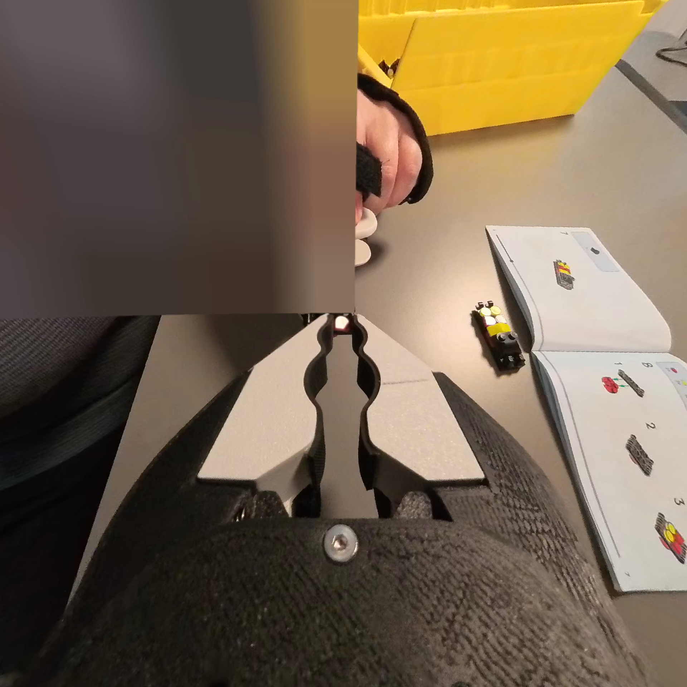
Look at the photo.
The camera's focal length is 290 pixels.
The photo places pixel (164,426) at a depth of 17.6 cm.
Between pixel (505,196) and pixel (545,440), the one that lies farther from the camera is pixel (505,196).
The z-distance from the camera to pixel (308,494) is 16.1 cm.
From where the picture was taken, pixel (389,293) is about 23.1 cm away.
